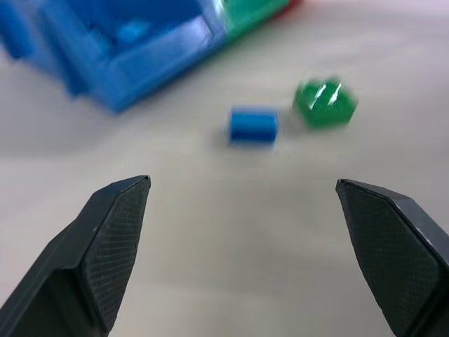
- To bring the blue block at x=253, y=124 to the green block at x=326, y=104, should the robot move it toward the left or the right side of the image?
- right
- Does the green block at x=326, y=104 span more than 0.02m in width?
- yes
